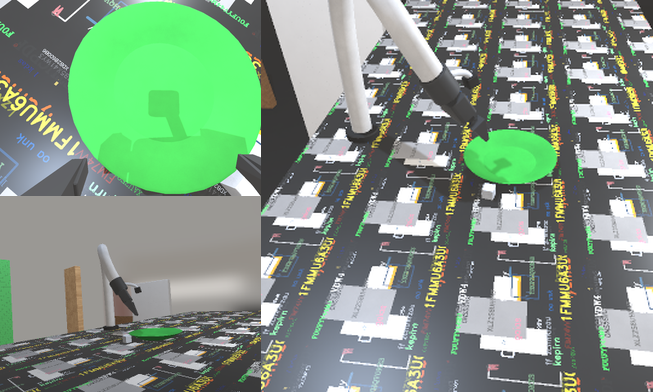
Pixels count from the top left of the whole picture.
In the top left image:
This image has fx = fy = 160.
Along the viewing direction, how far away is the cube?
(A) 0.163 metres (B) 0.089 metres (C) 0.048 metres (D) 0.300 metres
(A) 0.163 metres
Does the cube appear on the left or right relative to the tool tip?
(A) right (B) left
(A) right
